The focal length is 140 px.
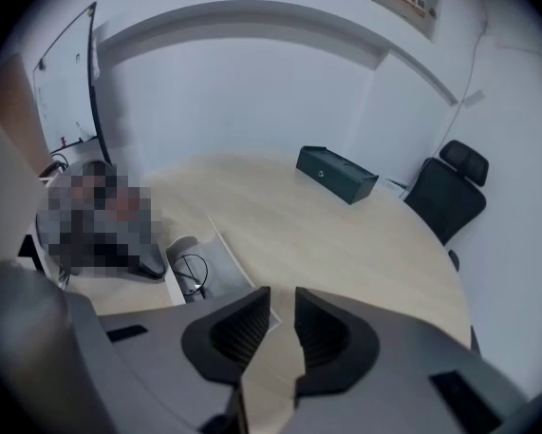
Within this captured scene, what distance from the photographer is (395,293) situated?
0.180 metres

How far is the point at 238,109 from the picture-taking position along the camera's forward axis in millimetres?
693

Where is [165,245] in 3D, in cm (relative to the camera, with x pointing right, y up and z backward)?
(-16.8, -4.5, -20.0)

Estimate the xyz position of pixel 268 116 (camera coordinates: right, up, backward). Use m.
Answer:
(-0.023, 0.587, -0.737)

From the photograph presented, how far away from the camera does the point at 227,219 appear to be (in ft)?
0.859

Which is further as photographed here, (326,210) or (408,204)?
(408,204)

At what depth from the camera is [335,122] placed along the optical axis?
74.2cm

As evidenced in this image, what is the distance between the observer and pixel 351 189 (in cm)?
34.5

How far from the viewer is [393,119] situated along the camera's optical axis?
0.588 m

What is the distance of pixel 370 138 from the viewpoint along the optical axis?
2.316ft

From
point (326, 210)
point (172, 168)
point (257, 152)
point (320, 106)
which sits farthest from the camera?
point (320, 106)

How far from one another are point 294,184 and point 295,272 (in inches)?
10.36

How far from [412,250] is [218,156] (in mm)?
669

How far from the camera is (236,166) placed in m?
0.439

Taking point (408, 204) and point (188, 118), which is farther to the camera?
point (408, 204)

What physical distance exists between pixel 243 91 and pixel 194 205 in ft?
2.453

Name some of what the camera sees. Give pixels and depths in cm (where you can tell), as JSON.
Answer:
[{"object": "black office chair", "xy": [454, 198]}, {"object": "raised lid", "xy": [237, 269], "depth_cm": 19.1}, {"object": "glasses", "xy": [193, 269]}]

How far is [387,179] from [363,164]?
25.2 cm
